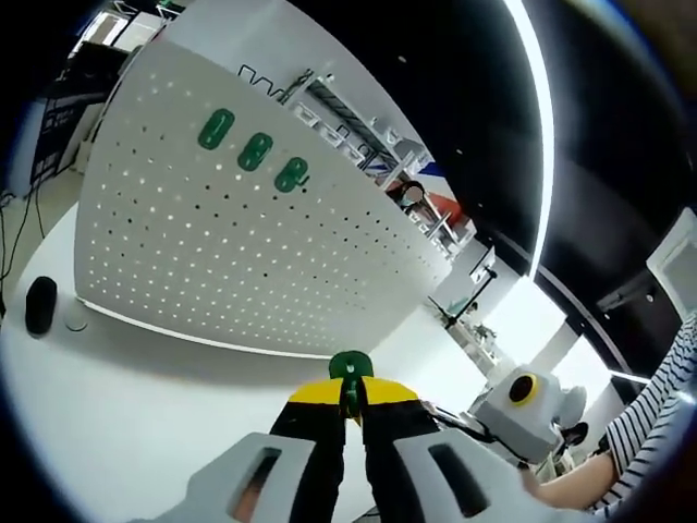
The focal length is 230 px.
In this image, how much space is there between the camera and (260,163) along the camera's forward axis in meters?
0.218

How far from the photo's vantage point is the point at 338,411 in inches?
2.92

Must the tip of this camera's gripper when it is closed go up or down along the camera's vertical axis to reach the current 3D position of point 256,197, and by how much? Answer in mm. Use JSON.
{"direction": "up", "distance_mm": 133}

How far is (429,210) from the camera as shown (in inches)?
143.42

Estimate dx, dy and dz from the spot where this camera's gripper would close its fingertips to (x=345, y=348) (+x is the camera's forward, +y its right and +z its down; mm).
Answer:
(436, -9, 147)

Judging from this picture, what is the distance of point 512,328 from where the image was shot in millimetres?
4200

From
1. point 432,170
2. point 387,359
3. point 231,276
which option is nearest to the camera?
point 231,276

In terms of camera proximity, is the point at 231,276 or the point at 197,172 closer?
the point at 197,172

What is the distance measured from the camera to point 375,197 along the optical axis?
1.039 ft

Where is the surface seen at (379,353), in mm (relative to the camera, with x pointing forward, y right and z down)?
(759, 101, 289)

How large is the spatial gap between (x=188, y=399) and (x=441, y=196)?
4791 millimetres

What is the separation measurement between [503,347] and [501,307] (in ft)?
3.103

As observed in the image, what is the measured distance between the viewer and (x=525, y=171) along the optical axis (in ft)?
7.133

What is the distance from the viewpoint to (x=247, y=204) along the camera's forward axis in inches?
9.44

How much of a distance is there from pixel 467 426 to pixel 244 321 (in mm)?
347

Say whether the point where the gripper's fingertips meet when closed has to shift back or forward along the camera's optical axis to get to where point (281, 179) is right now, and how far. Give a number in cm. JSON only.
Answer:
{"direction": "forward", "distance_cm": 11.6}

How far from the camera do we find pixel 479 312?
4808mm

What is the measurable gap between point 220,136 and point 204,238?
12.1 centimetres

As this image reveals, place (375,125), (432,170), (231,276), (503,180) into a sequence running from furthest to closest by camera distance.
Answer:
(432,170)
(503,180)
(375,125)
(231,276)

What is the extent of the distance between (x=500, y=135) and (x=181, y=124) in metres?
3.063

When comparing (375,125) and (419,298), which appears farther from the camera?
(375,125)

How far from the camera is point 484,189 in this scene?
3329mm

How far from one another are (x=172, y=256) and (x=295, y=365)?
1.108 ft

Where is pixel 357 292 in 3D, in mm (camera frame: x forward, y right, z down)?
(434, 14, 42)

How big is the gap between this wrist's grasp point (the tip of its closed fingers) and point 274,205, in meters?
0.204

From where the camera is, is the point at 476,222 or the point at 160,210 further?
the point at 476,222

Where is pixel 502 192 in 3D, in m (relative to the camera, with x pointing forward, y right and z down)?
(2.983, 2.461, -1.258)
